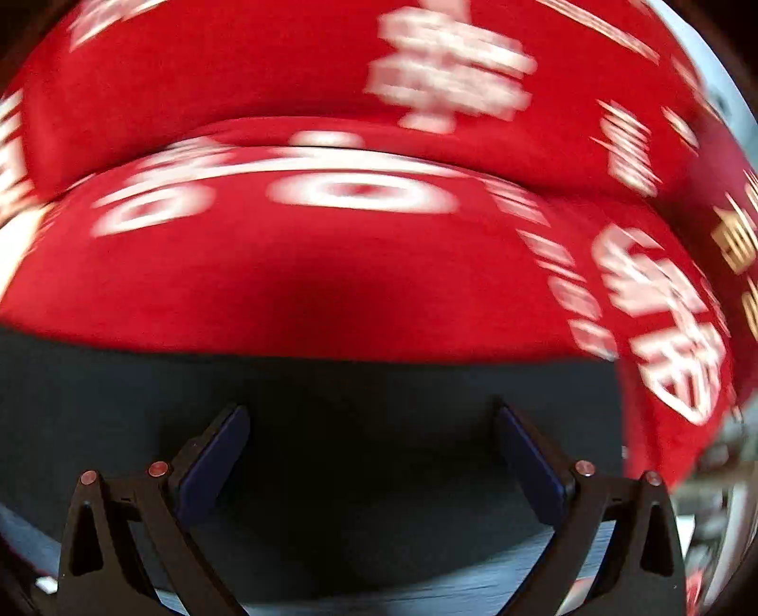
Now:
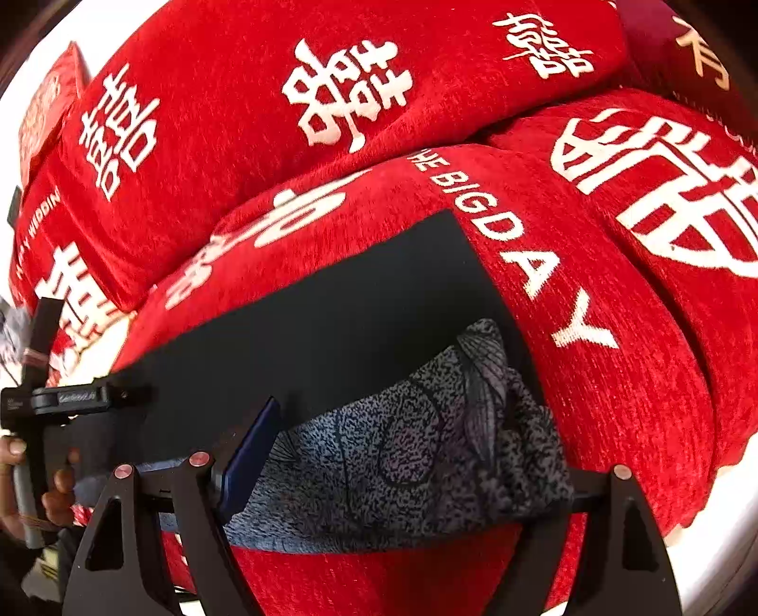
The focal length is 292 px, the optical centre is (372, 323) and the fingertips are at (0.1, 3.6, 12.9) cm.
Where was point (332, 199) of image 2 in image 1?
[412, 192]
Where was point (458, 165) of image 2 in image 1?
[557, 236]
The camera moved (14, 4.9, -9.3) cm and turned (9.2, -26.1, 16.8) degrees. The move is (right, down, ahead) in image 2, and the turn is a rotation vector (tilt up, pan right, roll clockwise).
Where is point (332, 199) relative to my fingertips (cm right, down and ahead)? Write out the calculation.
In image 1: (412, 192)
Lens distortion: small
Without the rotation = (412, 192) rotated by (-9.2, 26.1, -16.8) degrees = (518, 203)
Parallax in x = 518 − 332 = 186 px
Pixels from centre = 518 − 372 = 146 px
Depth = (focal length × move right − pixels from centre × move ahead) / parallax = (292 × 14 − 146 × (-9.3)) / 186 = (4088 − (-1357.8)) / 186 = 5445.8 / 186 = 29.3 cm
Right of the camera ≈ -4.2 cm
Down from the camera ≈ -13.4 cm
From the fingertips = (right, down, depth) − fingertips = (-4.2, -13.4, 29.3) − (0.1, 3.6, 12.9) = (-4.3, -17.0, 16.4) cm
Between the fingers? no
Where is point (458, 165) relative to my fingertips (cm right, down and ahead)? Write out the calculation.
In image 1: (557, 236)
Lens distortion: significant, but it mostly cancels in the depth
Without the rotation = (557, 236) rotated by (-9.2, 26.1, -16.8) degrees = (762, 157)
Parallax in x = 762 − 458 = 304 px
Pixels from centre = 762 − 372 = 390 px
Depth = (focal length × move right − pixels from centre × move ahead) / parallax = (292 × 14 − 390 × (-9.3)) / 304 = (4088 − (-3627)) / 304 = 7715 / 304 = 25.4 cm
Right of the camera ≈ 8.8 cm
Down from the camera ≈ -16.0 cm
From the fingertips = (right, down, depth) − fingertips = (8.8, -16.0, 25.4) − (0.1, 3.6, 12.9) = (8.7, -19.6, 12.5) cm
Between the fingers? no
